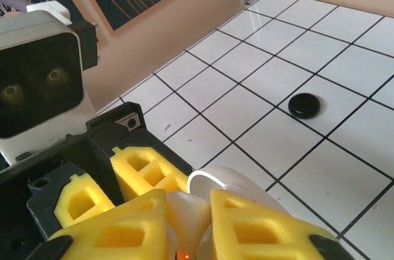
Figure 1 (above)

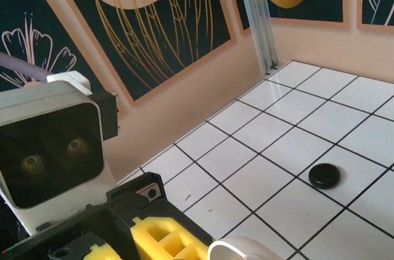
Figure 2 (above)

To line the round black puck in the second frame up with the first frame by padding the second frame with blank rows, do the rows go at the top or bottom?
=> bottom
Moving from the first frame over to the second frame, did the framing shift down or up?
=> up
